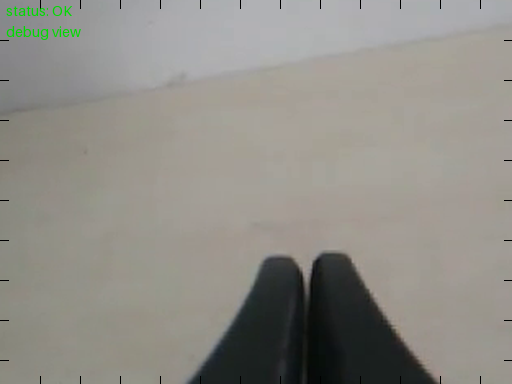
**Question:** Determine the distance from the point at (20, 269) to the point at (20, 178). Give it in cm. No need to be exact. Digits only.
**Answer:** 13

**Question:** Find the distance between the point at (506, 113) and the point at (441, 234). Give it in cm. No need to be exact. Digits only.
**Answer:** 13

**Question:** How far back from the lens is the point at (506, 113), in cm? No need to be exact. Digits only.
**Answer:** 53

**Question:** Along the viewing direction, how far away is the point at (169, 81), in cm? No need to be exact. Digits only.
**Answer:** 71

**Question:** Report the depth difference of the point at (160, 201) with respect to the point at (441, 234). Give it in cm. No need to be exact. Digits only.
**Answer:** 11

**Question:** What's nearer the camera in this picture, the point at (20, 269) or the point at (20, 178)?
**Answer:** point at (20, 269)

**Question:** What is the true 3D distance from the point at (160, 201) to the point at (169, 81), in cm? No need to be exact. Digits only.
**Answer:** 19

